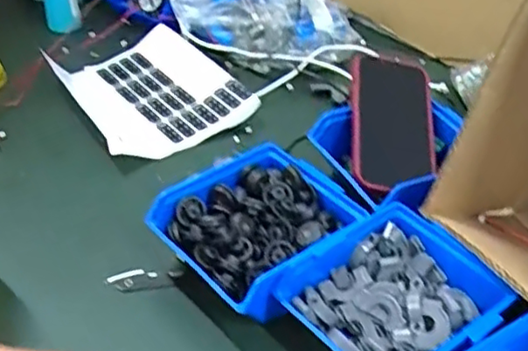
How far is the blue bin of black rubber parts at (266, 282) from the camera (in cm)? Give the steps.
Endpoints: (154, 198), (282, 312)
Real size ≈ 13.6 cm
Apparent size = sqrt((282 - 154)^2 + (312 - 198)^2) = 171 px
Focal length ≈ 630 px
Distance = focal length * real size / apparent size = 630 * 13.6 / 171 = 50.1 cm
